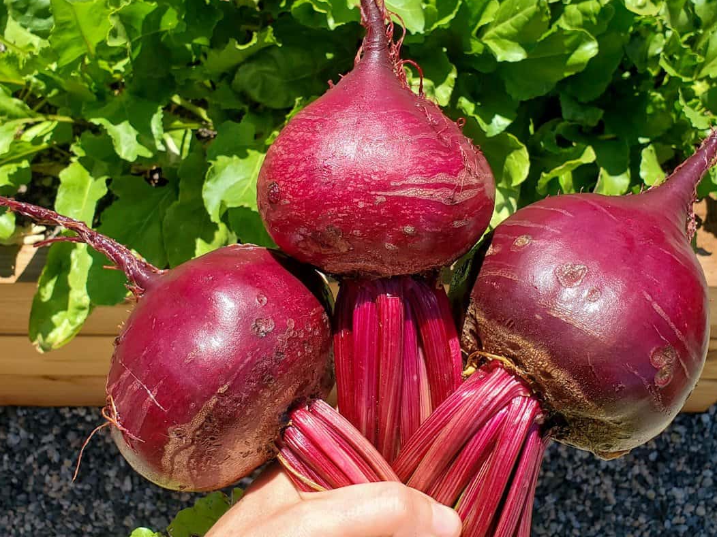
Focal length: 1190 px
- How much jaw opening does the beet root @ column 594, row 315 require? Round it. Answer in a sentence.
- Side to side, the width of the beet root @ column 594, row 315 is about 9 centimeters.
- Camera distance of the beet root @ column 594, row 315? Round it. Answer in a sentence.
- The beet root @ column 594, row 315 has a depth from the camera of 42 centimeters.
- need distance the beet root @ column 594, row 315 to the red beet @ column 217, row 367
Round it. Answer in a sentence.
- The beet root @ column 594, row 315 and the red beet @ column 217, row 367 are 14 centimeters apart.
